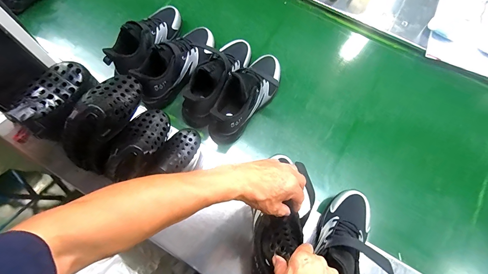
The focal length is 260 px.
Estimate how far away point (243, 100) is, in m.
0.603
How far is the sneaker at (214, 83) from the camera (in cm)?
66.7
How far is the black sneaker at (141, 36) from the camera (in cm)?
67.5
